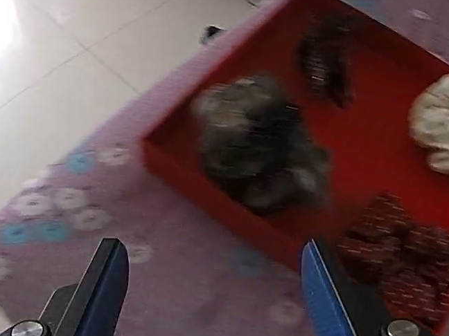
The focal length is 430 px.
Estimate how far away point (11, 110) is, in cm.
128.7
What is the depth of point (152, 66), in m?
1.411
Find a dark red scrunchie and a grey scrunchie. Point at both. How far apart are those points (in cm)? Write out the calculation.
Dark red scrunchie: at (407, 258), depth ≈ 25.0 cm
Grey scrunchie: at (262, 154), depth ≈ 26.9 cm
Difference across the image ≈ 11.7 cm
Depth difference = 26.9 - 25.0 = 1.9 cm
Straight-line distance = √(difference across the image² + depth difference²) = √(11.7² + 1.9²) = 11.9 cm
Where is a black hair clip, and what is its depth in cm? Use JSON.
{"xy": [324, 64], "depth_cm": 32.8}
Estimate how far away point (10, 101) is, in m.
1.307
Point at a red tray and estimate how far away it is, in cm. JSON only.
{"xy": [366, 154], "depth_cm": 32.2}
